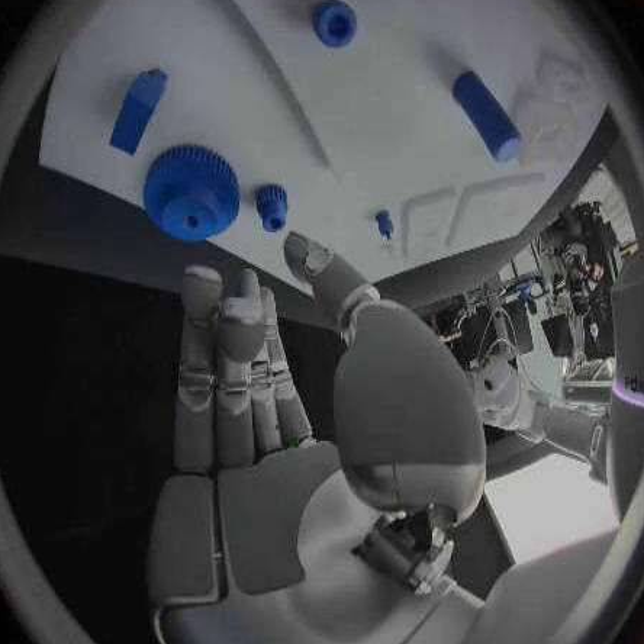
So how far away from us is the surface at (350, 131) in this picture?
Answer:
About 9.0 centimeters.
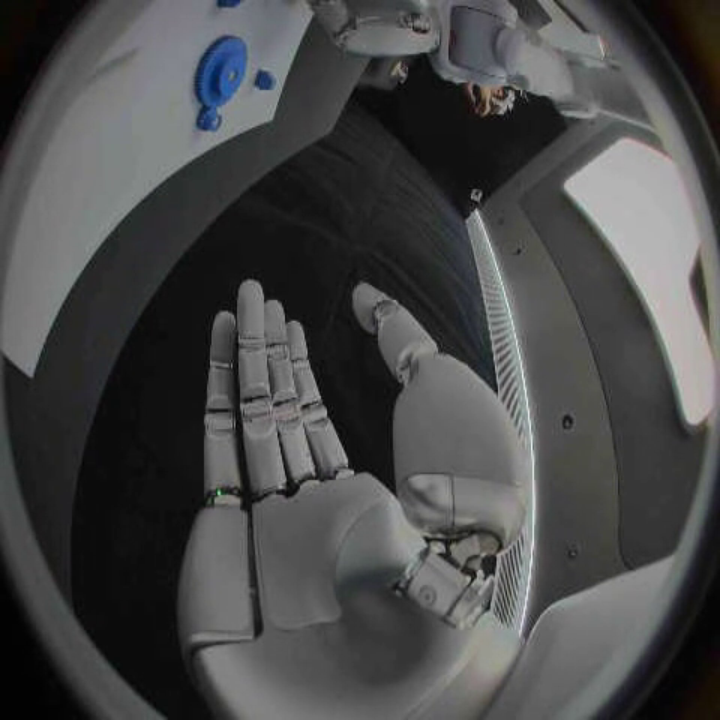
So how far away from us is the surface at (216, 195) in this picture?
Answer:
About 22.5 centimeters.
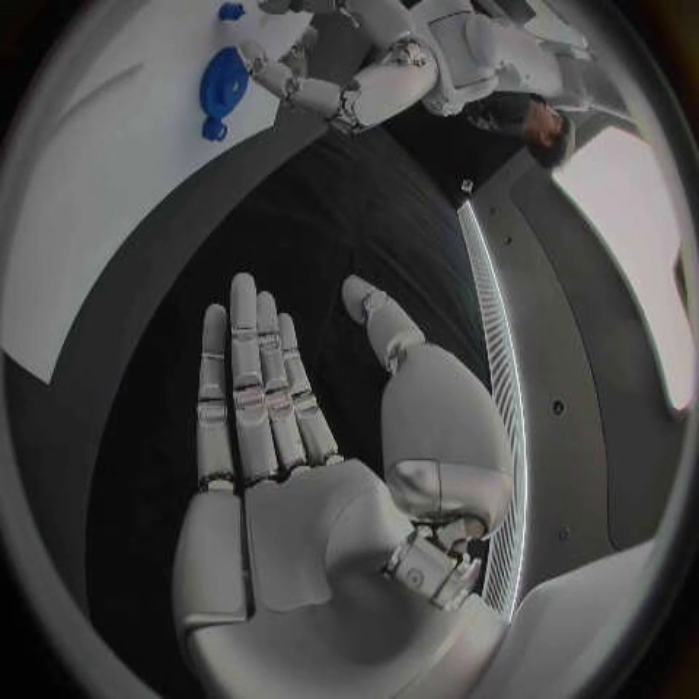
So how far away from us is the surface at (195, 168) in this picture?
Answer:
About 14.2 centimeters.
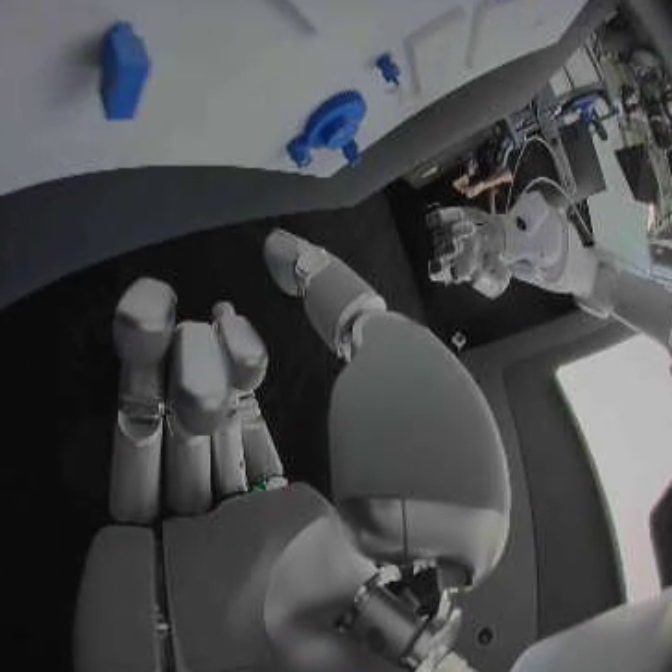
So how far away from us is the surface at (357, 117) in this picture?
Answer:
About 19.0 centimeters.
